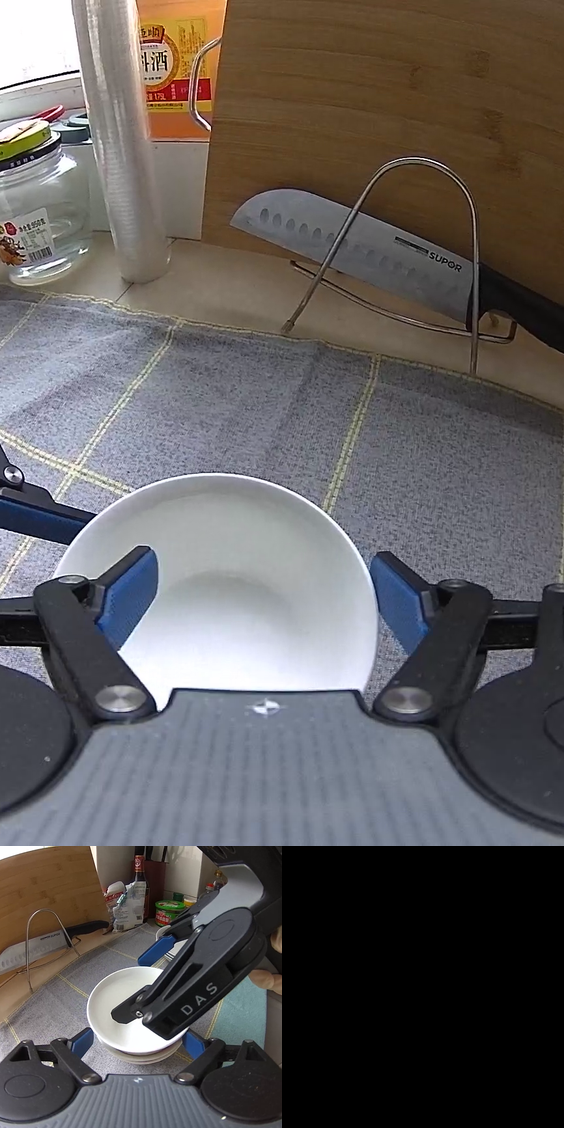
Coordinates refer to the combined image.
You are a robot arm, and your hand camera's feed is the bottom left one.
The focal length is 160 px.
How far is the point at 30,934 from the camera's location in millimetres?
257

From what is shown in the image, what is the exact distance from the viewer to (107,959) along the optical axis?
1.221 ft

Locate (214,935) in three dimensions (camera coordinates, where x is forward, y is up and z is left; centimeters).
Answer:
(7.9, 2.8, -4.0)

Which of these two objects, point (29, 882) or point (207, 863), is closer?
point (29, 882)

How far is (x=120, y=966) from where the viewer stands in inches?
13.95

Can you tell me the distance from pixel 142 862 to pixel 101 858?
131 millimetres

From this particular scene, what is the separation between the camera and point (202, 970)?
68mm

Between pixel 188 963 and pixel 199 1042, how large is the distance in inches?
2.55

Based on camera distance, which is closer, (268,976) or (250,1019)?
(268,976)

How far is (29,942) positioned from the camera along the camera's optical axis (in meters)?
0.26

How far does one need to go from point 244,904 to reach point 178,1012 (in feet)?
0.23

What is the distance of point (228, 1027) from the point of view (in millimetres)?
248

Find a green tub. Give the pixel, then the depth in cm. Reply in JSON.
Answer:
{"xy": [169, 912], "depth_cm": 47.6}

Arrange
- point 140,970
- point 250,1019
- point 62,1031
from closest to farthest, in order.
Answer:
point 140,970
point 62,1031
point 250,1019

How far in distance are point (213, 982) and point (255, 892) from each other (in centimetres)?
6.1

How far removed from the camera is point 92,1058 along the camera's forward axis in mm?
202

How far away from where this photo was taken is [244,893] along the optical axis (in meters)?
0.07

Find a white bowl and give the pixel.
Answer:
(118,1002)

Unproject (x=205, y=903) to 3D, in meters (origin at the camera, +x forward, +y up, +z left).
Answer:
(0.133, 0.081, -0.063)
